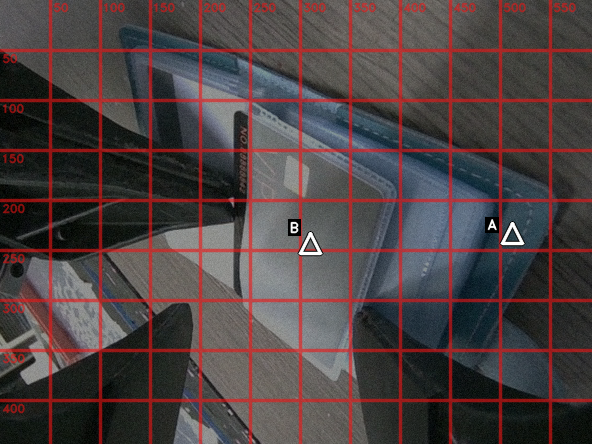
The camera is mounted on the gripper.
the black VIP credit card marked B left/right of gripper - Right.
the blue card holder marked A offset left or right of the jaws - Right: 5.4 cm.
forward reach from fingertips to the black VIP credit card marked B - 1.4 cm.
